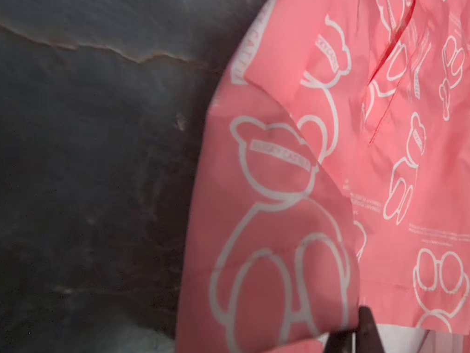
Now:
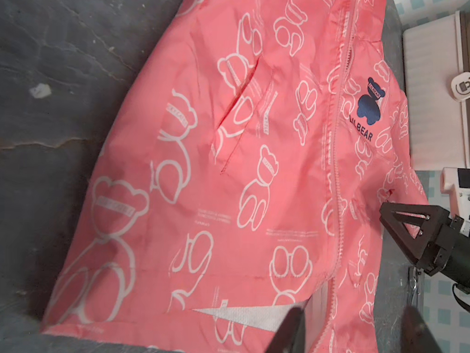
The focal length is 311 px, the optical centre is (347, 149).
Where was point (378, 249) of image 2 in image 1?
out of view
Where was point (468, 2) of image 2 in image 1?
out of view
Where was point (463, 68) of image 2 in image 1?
out of view
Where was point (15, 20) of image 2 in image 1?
out of view
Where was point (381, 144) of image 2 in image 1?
out of view
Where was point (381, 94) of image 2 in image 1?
out of view
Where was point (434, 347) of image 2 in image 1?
on the gripper
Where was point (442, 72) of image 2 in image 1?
out of view
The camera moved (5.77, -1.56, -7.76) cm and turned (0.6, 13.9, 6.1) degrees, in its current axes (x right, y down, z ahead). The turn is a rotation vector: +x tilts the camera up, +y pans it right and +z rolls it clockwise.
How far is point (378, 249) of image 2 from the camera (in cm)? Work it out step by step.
Match in image 1: out of view, so can't triangulate
Estimated depth ~ 46.3 cm
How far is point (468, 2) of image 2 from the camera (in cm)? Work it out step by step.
Match in image 1: out of view, so can't triangulate
Estimated depth ~ 72.6 cm
